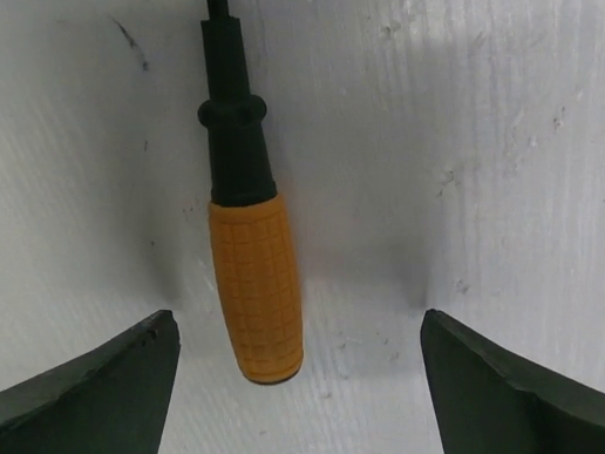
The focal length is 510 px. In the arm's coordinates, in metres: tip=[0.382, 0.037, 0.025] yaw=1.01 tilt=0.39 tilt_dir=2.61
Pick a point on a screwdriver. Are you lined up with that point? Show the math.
Screwdriver: pixel (247, 212)
Where the gripper would land: (301, 319)
Offset right in the picture ≈ -0.012 m
Offset up in the picture ≈ 0.038 m
Picture right, in the arm's axes = (cos(yaw), sin(yaw)) = (cos(1.01), sin(1.01)) = (0.532, 0.847)
Picture up, in the arm's axes = (-sin(yaw), cos(yaw)) = (-0.847, 0.532)
Move = offset right · picture right + offset up · picture up = -0.012 · (0.532, 0.847) + 0.038 · (-0.847, 0.532) = (-0.039, 0.010) m
New position = tip + move = (0.382, 0.037) + (-0.039, 0.010) = (0.343, 0.047) m
Length of the move = √((-0.039)² + 0.010²) = 0.040 m
Lined up (within 0.02 m)? 0.040 ≥ 0.02, so no
